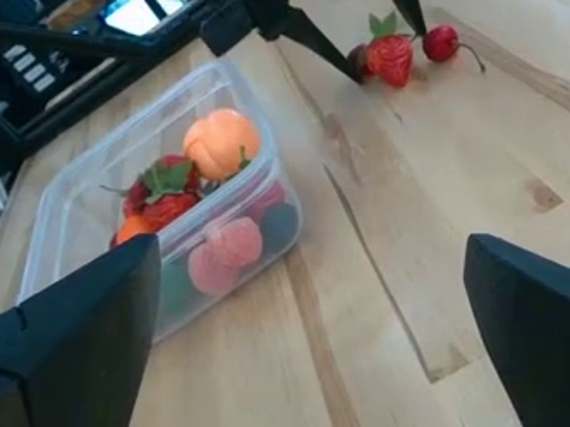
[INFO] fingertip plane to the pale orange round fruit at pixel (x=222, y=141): 25.6 centimeters
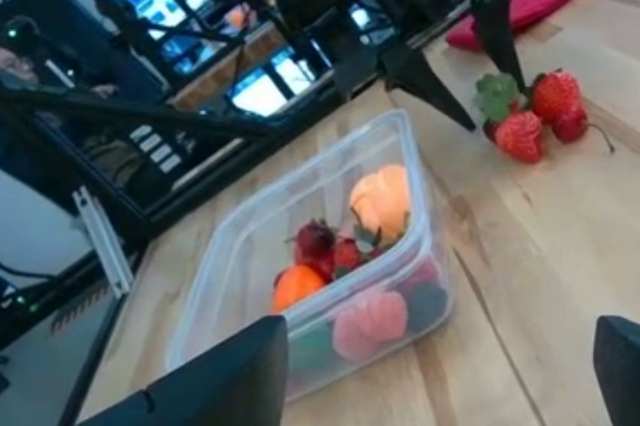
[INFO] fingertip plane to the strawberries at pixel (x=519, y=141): 27.1 centimeters
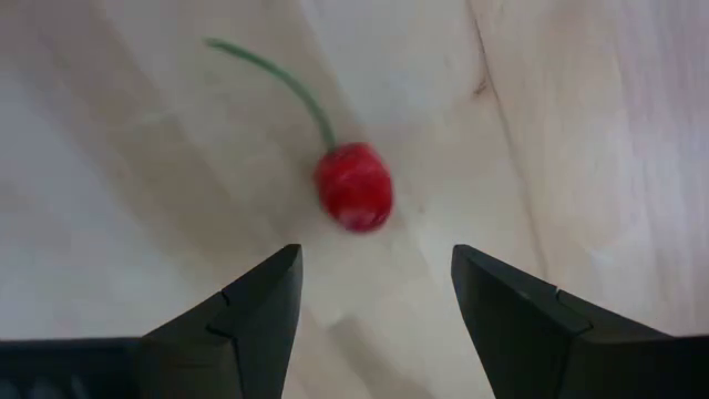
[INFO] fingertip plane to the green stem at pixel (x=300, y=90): 0.9 centimeters
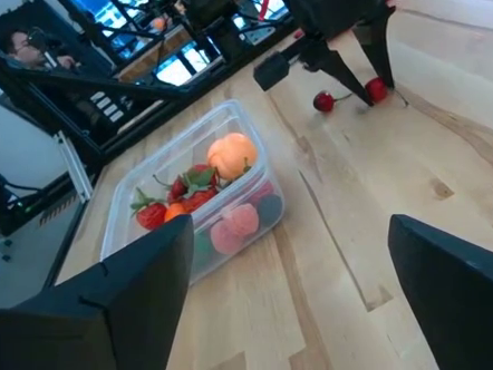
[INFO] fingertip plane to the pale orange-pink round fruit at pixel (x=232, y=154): 25.6 centimeters
